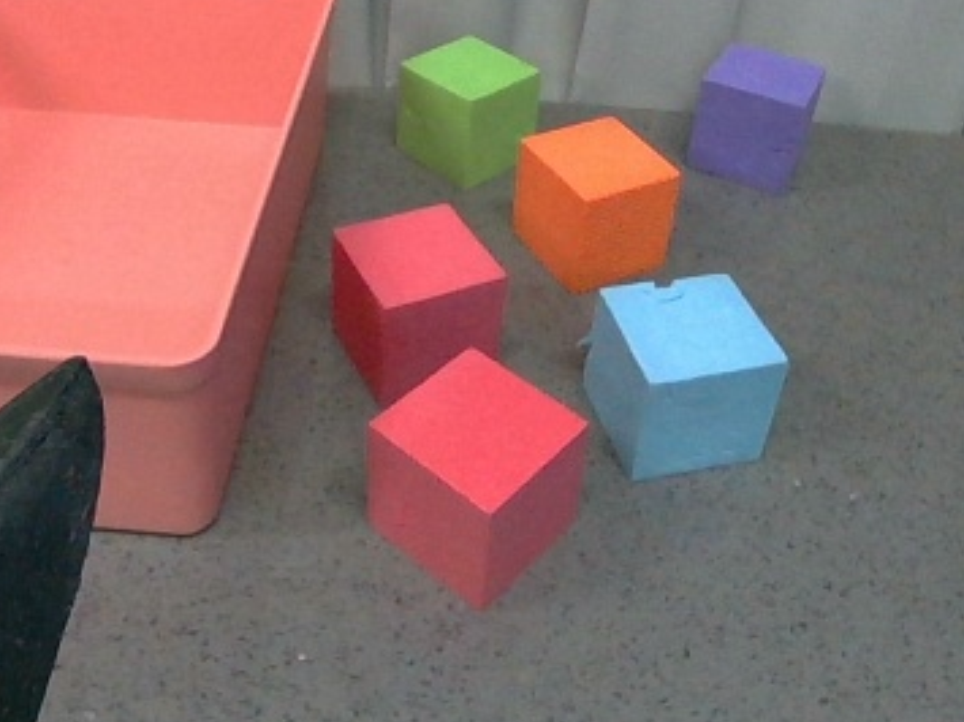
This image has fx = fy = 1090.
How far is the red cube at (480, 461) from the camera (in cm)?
41.3
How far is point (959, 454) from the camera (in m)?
0.485
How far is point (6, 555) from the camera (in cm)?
8.1
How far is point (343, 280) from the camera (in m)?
0.495
